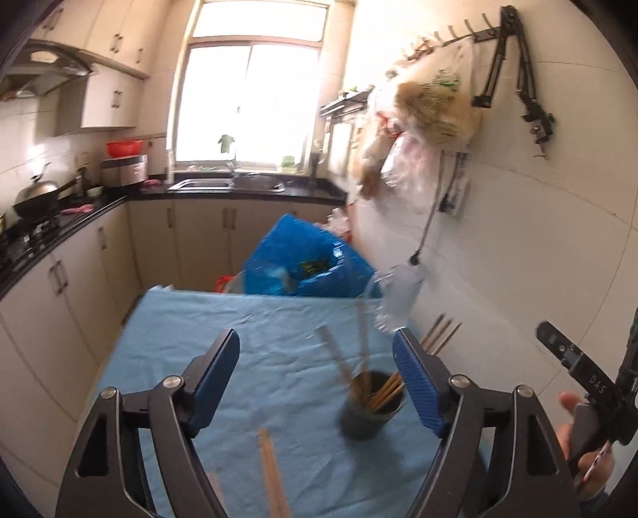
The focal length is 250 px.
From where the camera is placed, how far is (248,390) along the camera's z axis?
0.37 meters

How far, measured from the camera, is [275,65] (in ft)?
4.82

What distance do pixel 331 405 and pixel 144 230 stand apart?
1560 millimetres

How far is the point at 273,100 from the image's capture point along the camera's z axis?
64.00 inches

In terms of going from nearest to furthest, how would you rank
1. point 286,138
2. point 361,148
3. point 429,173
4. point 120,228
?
point 429,173, point 361,148, point 120,228, point 286,138

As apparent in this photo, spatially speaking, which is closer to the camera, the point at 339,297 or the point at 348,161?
the point at 339,297

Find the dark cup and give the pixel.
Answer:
[373, 404]

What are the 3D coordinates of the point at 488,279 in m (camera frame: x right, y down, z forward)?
(0.409, 0.029, 0.478)

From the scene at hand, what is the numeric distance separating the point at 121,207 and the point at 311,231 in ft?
4.08

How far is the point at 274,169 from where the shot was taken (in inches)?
74.29

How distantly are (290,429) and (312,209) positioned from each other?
130.9cm

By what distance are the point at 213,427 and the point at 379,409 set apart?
0.25 m

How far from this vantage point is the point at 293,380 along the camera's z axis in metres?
0.41

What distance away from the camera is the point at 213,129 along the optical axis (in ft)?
5.42

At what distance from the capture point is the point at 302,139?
1827 mm

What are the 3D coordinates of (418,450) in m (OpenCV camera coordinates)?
(0.167, 0.301, 0.293)

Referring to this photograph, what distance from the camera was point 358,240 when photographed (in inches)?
50.74

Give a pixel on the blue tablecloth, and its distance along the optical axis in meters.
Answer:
(199, 318), 0.499 meters

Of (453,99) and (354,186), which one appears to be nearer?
(453,99)
